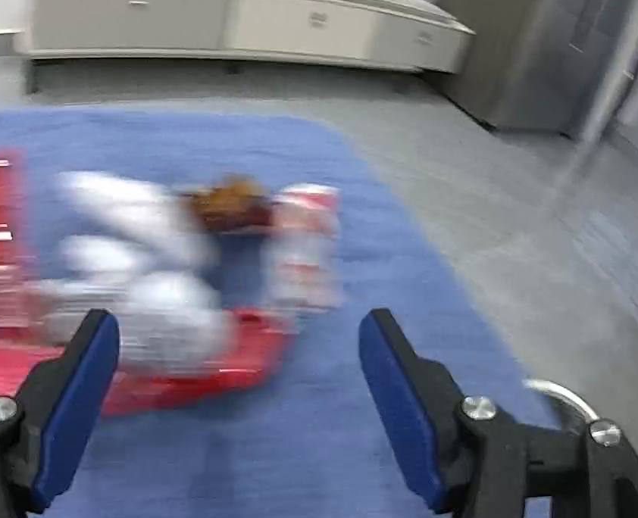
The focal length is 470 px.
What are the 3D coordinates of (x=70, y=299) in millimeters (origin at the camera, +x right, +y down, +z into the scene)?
(-94, 18, 160)

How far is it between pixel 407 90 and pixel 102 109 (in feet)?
6.275

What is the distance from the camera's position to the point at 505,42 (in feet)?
5.833

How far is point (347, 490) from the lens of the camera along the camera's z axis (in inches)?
7.68

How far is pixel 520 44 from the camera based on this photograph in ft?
5.647

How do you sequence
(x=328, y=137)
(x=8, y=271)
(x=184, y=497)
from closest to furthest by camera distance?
1. (x=8, y=271)
2. (x=184, y=497)
3. (x=328, y=137)

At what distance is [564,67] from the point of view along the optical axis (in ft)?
6.417

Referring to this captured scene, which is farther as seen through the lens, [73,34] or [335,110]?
[335,110]

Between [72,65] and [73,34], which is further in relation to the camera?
[72,65]

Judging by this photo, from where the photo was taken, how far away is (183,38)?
125.0 cm

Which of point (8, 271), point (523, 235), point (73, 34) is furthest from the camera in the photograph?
point (523, 235)

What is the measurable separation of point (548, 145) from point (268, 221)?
2.430m

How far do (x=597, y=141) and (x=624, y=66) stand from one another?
0.671m

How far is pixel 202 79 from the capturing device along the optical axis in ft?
4.828

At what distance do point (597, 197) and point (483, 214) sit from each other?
102.1 cm

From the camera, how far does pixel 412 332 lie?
0.912 ft

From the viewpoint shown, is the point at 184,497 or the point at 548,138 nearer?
the point at 184,497

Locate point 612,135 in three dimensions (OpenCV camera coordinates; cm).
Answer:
(244.9, -88.4, 316.0)

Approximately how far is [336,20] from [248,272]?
1498 millimetres

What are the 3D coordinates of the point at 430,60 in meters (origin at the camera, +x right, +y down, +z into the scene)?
(0.525, -0.856, 1.901)

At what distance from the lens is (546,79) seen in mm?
1937

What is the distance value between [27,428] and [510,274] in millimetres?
1314

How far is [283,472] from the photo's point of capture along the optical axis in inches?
7.56
